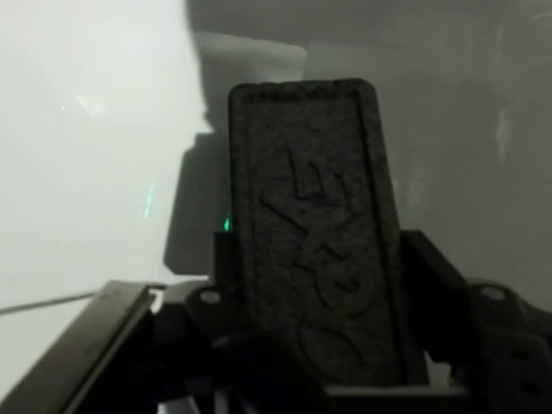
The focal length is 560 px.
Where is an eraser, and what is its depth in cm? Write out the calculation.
Location: (310, 196)
Edges: (238, 251), (397, 221)
Apparent size = sqrt((397 - 238)**2 + (251 - 221)**2) = 162 px
True size ~ 4.9 cm
Distance = focal length * true size / apparent size = 560 * 4.9 / 162 = 16.9 cm
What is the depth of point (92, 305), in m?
0.118
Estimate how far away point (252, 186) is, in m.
0.171
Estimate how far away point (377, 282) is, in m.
0.160
